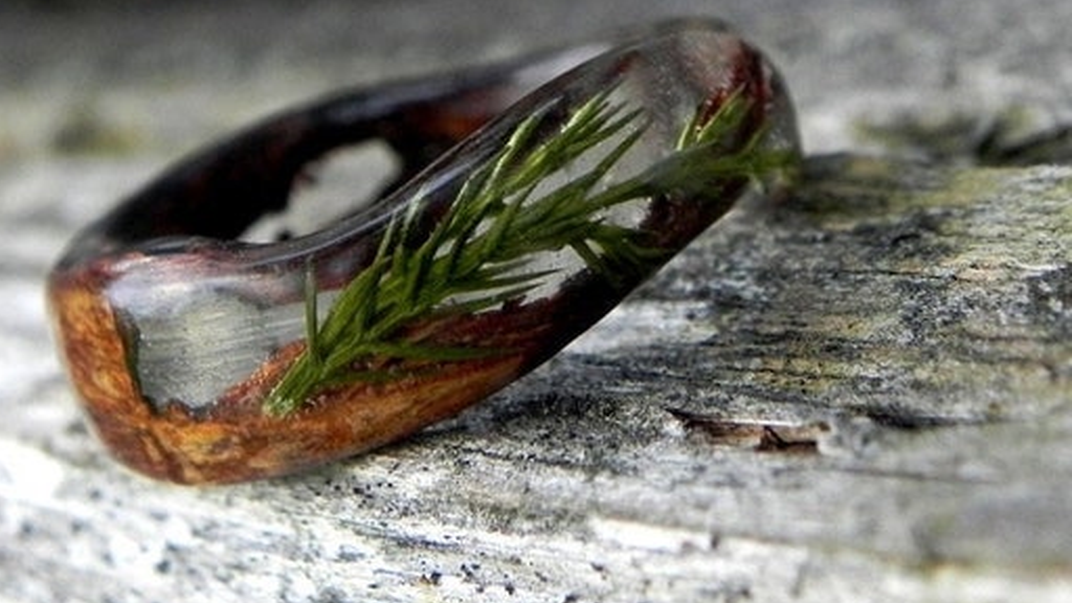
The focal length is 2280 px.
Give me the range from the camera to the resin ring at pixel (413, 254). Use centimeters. The camera is 6.3 centimeters from the resin ring at pixel (413, 254).
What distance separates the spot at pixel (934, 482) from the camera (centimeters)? About 5.7 centimeters.
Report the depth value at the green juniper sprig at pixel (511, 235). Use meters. The green juniper sprig at pixel (511, 235) sits about 0.064 meters away.
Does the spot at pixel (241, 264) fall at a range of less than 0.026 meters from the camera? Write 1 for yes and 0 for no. 0
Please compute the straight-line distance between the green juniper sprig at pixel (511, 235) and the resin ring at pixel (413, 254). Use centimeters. ~0.3 centimeters
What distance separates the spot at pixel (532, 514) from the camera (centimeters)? Somewhere near 6.2 centimeters.
